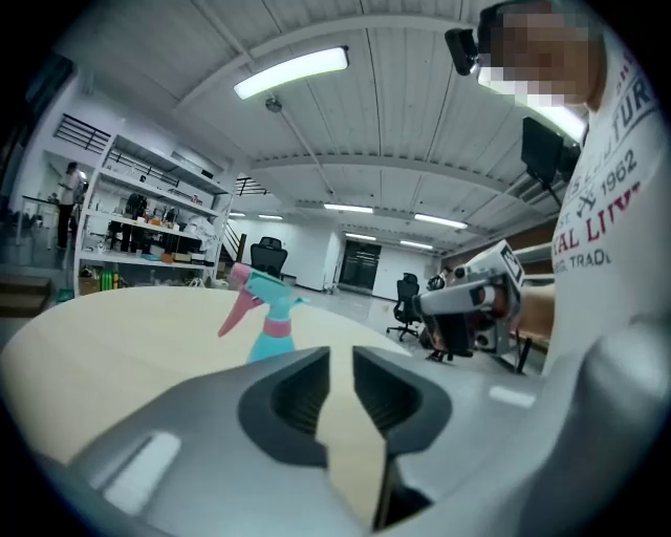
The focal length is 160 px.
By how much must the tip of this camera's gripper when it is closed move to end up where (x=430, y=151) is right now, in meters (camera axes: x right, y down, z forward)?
(1.300, -1.724, 1.658)

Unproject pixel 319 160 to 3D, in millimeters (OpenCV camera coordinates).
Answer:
(-338, -1874, 2439)

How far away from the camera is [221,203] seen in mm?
2376

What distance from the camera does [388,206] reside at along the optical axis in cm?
389.1

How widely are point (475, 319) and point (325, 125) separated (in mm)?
2619

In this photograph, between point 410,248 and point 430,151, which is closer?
point 430,151

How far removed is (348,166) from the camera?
7.773 feet

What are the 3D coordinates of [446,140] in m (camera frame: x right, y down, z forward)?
(1.387, -1.662, 1.470)

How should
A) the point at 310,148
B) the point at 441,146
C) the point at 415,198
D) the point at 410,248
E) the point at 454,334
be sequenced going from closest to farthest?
the point at 454,334 → the point at 441,146 → the point at 310,148 → the point at 415,198 → the point at 410,248

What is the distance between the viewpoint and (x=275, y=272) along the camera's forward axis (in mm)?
2232

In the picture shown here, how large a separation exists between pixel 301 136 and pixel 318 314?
100.80 inches

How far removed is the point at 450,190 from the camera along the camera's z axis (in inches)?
97.52

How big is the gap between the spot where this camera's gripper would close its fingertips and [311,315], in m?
0.59

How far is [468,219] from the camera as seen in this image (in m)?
3.22

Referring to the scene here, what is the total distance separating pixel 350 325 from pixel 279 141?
3.02 m

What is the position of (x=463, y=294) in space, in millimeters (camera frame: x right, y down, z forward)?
(146, 30, 155)

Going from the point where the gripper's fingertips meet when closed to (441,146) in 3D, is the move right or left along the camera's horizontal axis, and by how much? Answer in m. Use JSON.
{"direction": "right", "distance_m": 1.390}

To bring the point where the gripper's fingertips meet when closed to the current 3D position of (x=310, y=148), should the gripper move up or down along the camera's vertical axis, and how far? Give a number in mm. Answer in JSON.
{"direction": "up", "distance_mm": 2085}

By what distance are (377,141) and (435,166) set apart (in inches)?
37.89

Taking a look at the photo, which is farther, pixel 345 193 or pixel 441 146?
pixel 345 193

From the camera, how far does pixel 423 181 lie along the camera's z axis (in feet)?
8.29

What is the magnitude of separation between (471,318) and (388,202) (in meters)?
4.07

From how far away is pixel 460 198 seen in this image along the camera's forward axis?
2593 millimetres

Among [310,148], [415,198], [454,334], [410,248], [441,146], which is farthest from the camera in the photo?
[410,248]

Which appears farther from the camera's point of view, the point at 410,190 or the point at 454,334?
the point at 410,190

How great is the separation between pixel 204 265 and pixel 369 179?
3321mm

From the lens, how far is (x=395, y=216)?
402.2 centimetres
